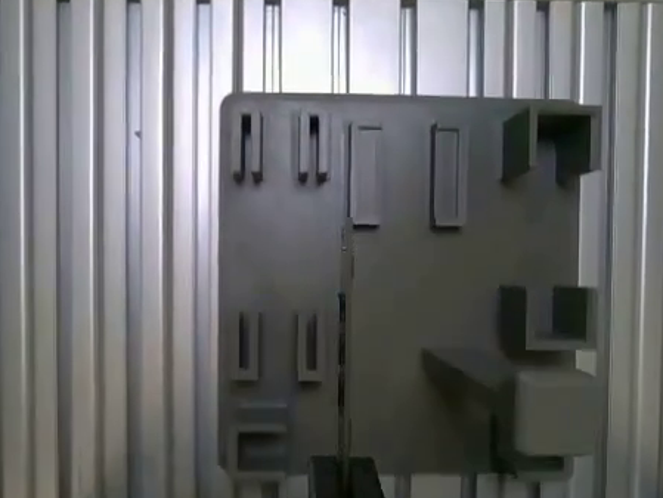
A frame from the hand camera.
> distance from camera to the spot at pixel (164, 113)?
1) 21 cm 2) 34 cm 3) 54 cm 4) 86 cm
2
> What distance separates the spot at pixel (572, 402) from the camera?
1) 14 cm 2) 20 cm
2
> Distance, the spot at pixel (646, 98) to the spot at pixel (160, 42)?
1) 189 cm 2) 54 cm 3) 101 cm 4) 29 cm
4
